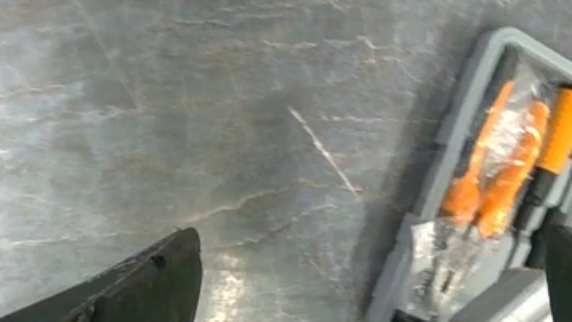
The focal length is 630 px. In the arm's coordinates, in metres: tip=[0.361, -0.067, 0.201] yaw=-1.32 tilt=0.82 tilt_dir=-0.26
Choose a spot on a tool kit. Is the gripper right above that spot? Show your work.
Tool kit: pixel (542, 149)
Spot straight below the gripper: (201, 145)
Error right in the image ≈ 0.205 m
Error up in the image ≈ -0.014 m
Image right, in the arm's axes = (cos(yaw), sin(yaw)) = (cos(-1.32), sin(-1.32)) = (0.248, -0.969)
Image up, in the arm's axes = (-sin(yaw), cos(yaw)) = (0.969, 0.248)
Move = error right * image right + error up * image up = 0.205 * (0.248, -0.969) + (-0.014) * (0.969, 0.248) = (0.037, -0.202) m
Target = tip + move = (0.361, -0.067) + (0.037, -0.202) = (0.398, -0.269) m
Distance to move = sqrt(0.037^2 + (-0.202)^2) = 0.205 m
Lined up (within 0.02 m)? 0.205 >= 0.02, so no
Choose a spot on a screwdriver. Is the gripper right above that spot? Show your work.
Screwdriver: pixel (571, 101)
Spot straight below the gripper: (201, 145)
Error right in the image ≈ 0.228 m
Error up in the image ≈ 0.014 m
Image right, in the arm's axes = (cos(yaw), sin(yaw)) = (cos(-1.32), sin(-1.32)) = (0.248, -0.969)
Image up, in the arm's axes = (-sin(yaw), cos(yaw)) = (0.969, 0.248)
Move = error right * image right + error up * image up = 0.228 * (0.248, -0.969) + 0.014 * (0.969, 0.248) = (0.070, -0.217) m
Target = tip + move = (0.361, -0.067) + (0.070, -0.217) = (0.431, -0.284) m
Distance to move = sqrt(0.070^2 + (-0.217)^2) = 0.228 m
Lined up (within 0.02 m)? 0.228 >= 0.02, so no
